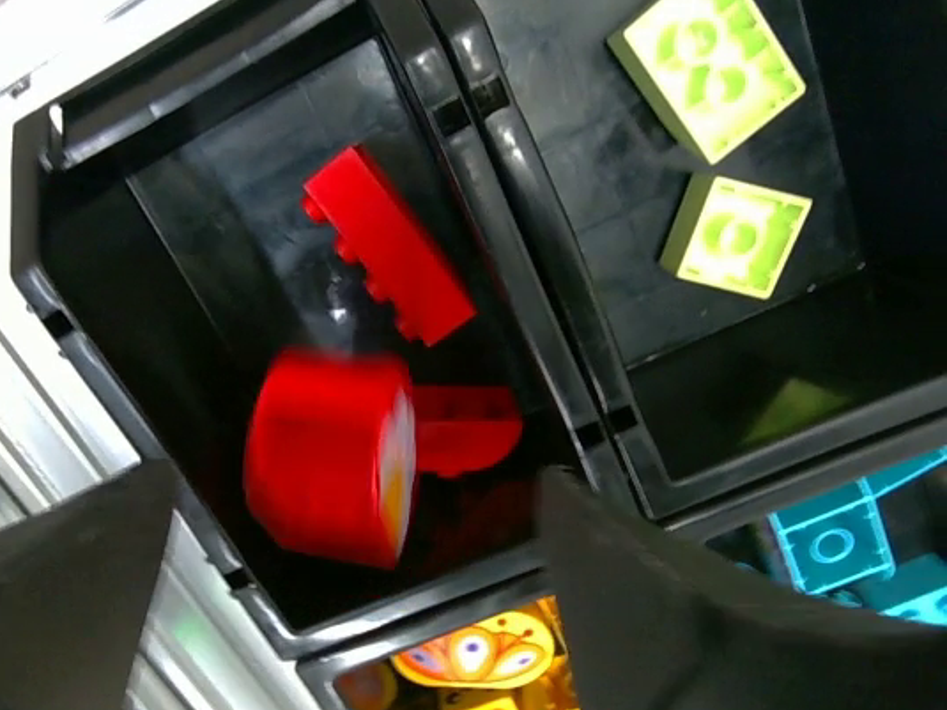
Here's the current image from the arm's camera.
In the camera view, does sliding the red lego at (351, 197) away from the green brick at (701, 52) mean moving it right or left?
Left
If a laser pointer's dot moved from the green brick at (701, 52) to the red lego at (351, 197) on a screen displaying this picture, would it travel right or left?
Left
